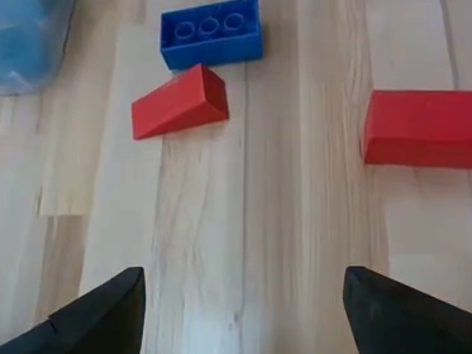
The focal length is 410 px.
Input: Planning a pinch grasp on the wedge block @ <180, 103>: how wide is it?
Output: 3.3 centimeters
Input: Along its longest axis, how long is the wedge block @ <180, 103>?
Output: 6.4 centimeters
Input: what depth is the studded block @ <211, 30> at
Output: 25.8 centimeters
